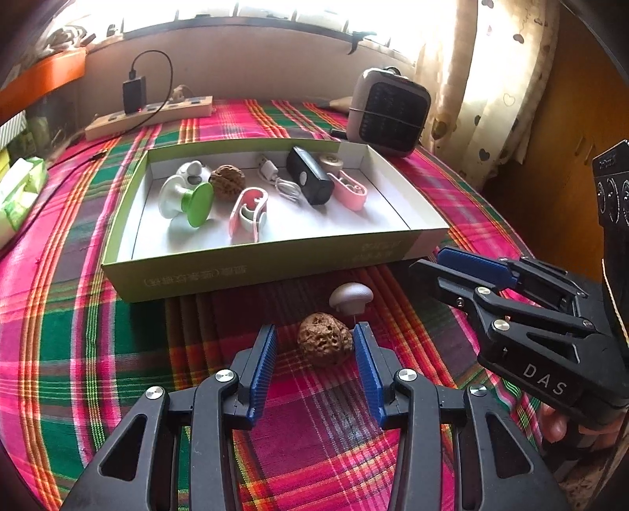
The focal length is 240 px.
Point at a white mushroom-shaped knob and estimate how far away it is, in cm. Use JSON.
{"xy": [351, 297], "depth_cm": 13.1}
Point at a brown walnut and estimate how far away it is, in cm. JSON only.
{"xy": [323, 344], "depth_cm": 11.3}
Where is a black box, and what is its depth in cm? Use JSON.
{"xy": [309, 179], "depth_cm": 20.1}
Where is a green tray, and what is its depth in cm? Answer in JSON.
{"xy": [252, 271], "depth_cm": 13.2}
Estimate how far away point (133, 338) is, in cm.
10.5
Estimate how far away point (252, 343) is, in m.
0.123
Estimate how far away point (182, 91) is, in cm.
32.5
